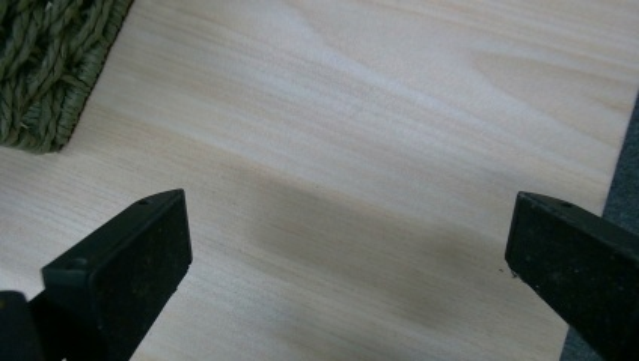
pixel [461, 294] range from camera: 11.4 cm
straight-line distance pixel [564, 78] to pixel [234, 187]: 12.8 cm
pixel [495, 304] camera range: 11.2 cm
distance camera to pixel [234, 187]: 12.5 cm
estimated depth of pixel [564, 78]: 11.8 cm
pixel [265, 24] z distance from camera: 13.1 cm
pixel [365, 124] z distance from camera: 12.3 cm
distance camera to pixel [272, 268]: 12.0 cm
